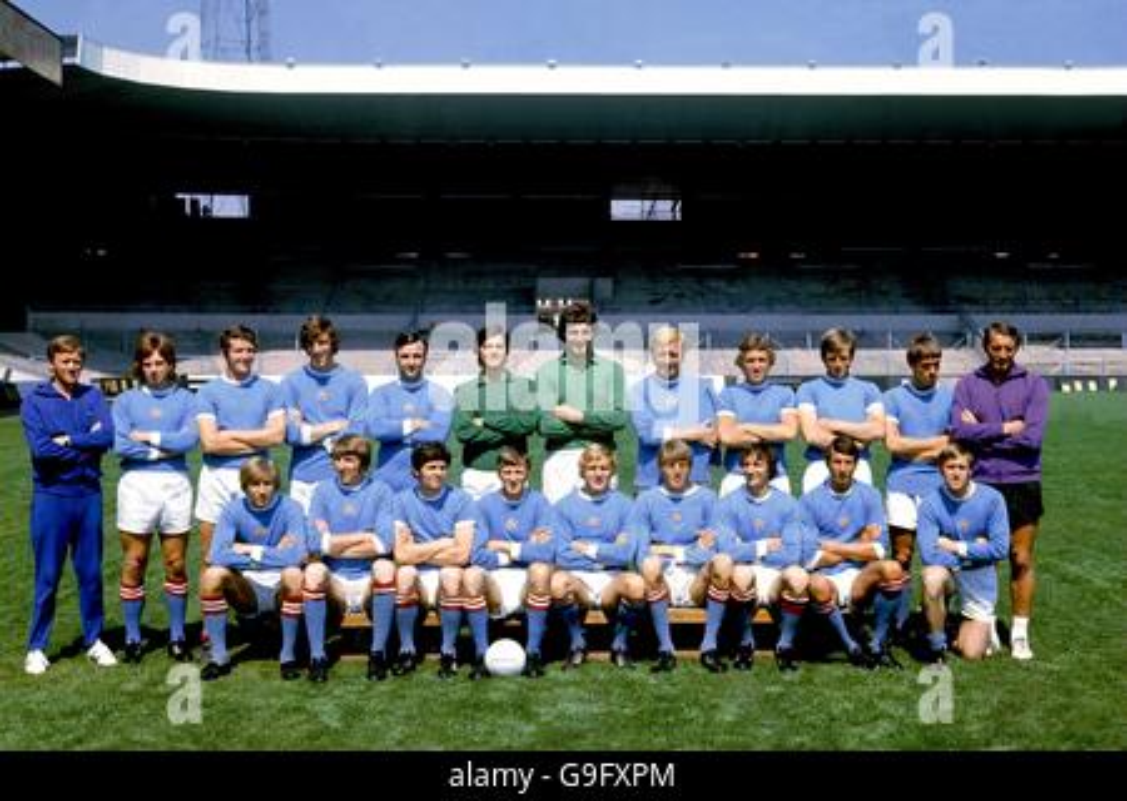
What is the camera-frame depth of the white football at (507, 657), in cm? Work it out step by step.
Edges: (483, 657), (526, 657)
Physical size across the view ≈ 21.5 cm
Size in the image = 526 - 483 = 43 px
Focal length ≈ 1080 px
Depth = focal length * physical size / size in the image = 1080 * 21.5 / 43 = 540.0 cm
